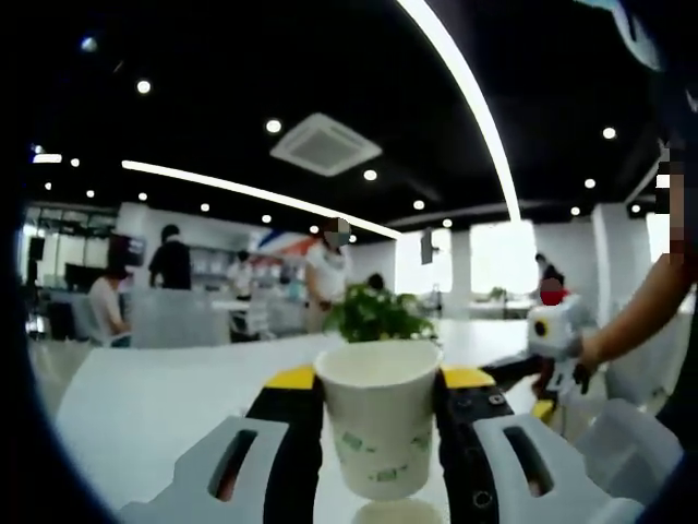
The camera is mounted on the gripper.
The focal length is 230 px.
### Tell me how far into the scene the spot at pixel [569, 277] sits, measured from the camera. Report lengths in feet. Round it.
13 ft

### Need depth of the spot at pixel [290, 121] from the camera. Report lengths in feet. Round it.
7 ft

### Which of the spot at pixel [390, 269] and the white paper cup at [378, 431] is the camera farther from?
the spot at pixel [390, 269]

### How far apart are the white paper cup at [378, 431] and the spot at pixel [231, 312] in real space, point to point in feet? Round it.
10 ft

